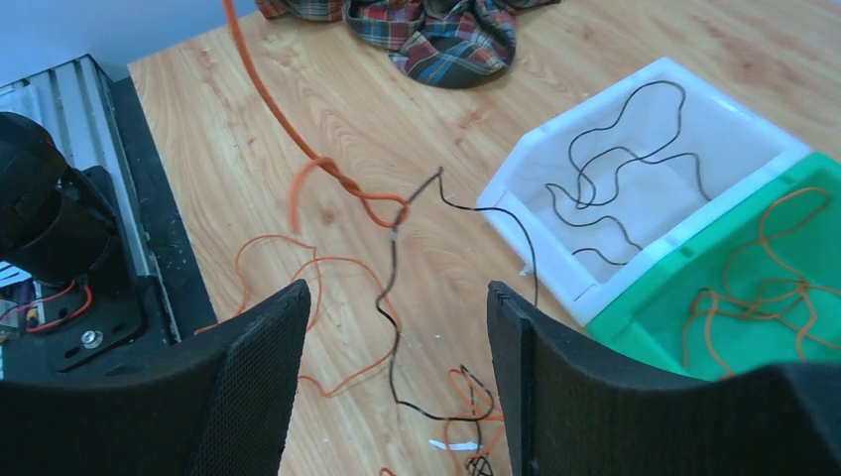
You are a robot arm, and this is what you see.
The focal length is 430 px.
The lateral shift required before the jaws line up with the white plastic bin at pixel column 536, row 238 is 3.5 inches to the right.
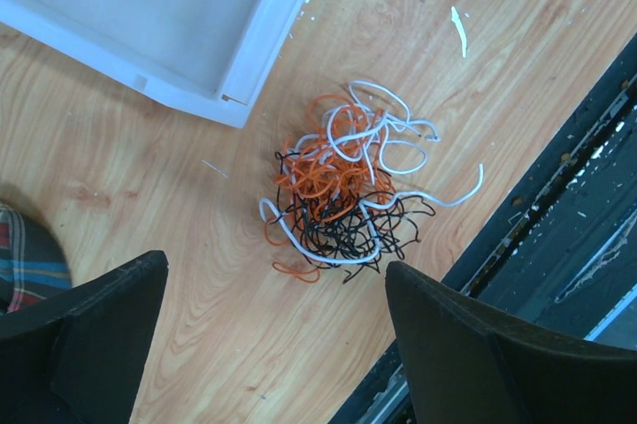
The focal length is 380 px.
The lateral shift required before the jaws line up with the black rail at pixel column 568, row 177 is 9.2 inches to the right.
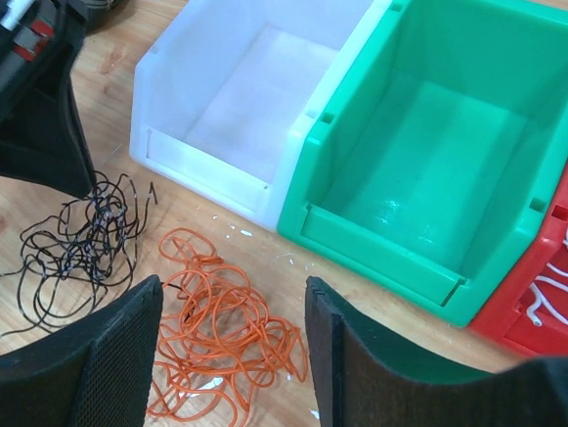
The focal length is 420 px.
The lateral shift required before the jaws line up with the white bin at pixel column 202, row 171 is 1.0 inches to the left.
